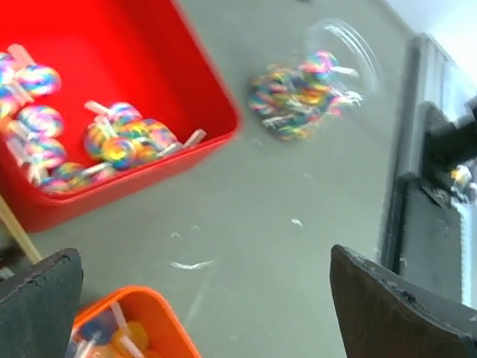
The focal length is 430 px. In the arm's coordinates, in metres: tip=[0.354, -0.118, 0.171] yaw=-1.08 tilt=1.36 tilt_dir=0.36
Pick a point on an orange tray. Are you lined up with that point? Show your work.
Orange tray: at (143, 306)
Where the gripper would land if lowered straight down: (107, 311)
Gap right in the image ≈ 0.029 m
Gap up in the image ≈ 0.010 m
Image right, in the arm's axes = (cos(yaw), sin(yaw)) = (cos(-1.08), sin(-1.08)) = (0.471, -0.882)
Image up, in the arm's axes = (-sin(yaw), cos(yaw)) = (0.882, 0.471)
Move = gap right · image right + gap up · image up = 0.029 · (0.471, -0.882) + 0.010 · (0.882, 0.471) = (0.022, -0.021) m
Target = tip + move = (0.354, -0.118) + (0.022, -0.021) = (0.376, -0.139) m
Distance to move = √(0.022² + (-0.021)²) = 0.030 m
Lined up (within 0.02 m)? 0.030 ≥ 0.02, so no
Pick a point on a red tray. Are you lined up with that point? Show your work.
Red tray: at (90, 7)
Where the gripper would land if lowered straight down: (107, 311)
Gap right in the image ≈ -0.029 m
Gap up in the image ≈ 0.267 m
Image right, in the arm's axes = (cos(yaw), sin(yaw)) = (cos(-1.08), sin(-1.08)) = (0.471, -0.882)
Image up, in the arm's axes = (-sin(yaw), cos(yaw)) = (0.882, 0.471)
Move = gap right · image right + gap up · image up = -0.029 · (0.471, -0.882) + 0.267 · (0.882, 0.471) = (0.222, 0.151) m
Target = tip + move = (0.354, -0.118) + (0.222, 0.151) = (0.576, 0.033) m
Distance to move = √(0.222² + 0.151²) = 0.268 m
Lined up (within 0.02 m)? 0.268 ≥ 0.02, so no
